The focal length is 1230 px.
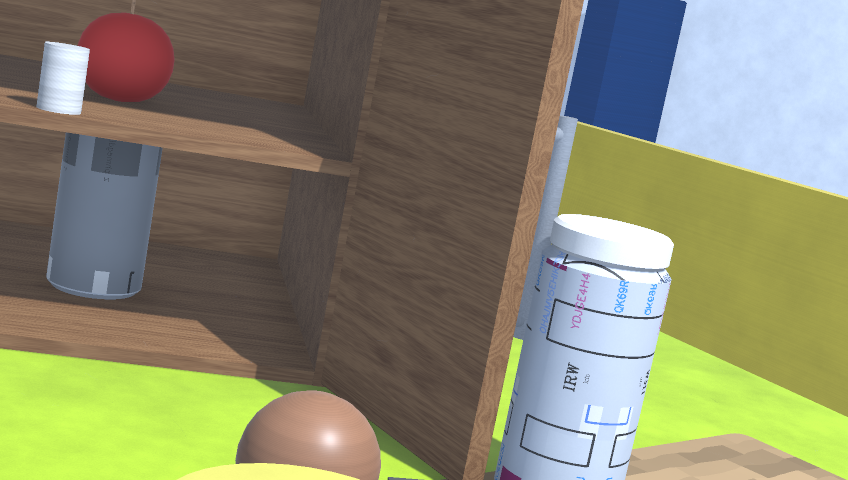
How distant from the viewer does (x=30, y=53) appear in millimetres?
1002

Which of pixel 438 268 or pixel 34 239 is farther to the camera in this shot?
pixel 34 239

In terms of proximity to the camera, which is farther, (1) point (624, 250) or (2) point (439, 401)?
(2) point (439, 401)

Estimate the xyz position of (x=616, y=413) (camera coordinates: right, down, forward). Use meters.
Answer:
(0.098, 0.089, 0.630)

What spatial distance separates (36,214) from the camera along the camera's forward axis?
3.382ft

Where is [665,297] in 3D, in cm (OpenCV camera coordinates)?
(12.4, 3.0, 63.5)

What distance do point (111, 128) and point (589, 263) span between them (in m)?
0.299

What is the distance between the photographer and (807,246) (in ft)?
3.446

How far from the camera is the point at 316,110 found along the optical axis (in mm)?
964

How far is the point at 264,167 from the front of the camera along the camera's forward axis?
1.059m

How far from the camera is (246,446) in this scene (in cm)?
55.0

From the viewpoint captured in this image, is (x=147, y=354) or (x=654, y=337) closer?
(x=654, y=337)

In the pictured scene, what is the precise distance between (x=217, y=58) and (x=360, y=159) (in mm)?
319

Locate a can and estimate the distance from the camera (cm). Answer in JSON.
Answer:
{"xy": [103, 216], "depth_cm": 83.8}

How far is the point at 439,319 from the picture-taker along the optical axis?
2.230 feet

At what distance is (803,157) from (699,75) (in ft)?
1.159

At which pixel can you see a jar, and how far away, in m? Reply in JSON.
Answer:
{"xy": [586, 351], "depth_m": 0.621}

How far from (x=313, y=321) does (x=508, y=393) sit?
0.476ft

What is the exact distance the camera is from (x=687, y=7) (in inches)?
127.78
